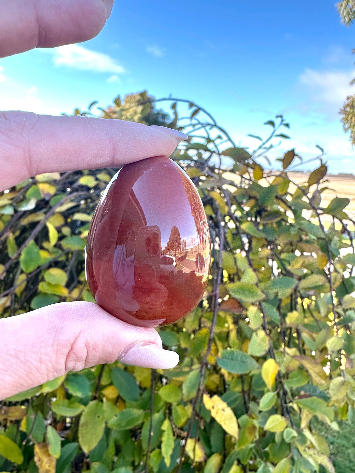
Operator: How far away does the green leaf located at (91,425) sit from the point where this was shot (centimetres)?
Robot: The depth is 44.1 centimetres.
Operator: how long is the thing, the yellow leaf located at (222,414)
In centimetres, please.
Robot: My estimate is 4.4 centimetres.
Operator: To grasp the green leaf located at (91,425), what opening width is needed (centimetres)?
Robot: I'd estimate 2.3 centimetres.
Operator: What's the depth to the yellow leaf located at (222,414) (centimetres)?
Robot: 40.3 centimetres from the camera.
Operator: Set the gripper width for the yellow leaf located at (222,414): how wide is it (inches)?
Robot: It measures about 0.6 inches.
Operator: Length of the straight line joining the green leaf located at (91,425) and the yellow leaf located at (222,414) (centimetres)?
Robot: The distance is about 12.3 centimetres.
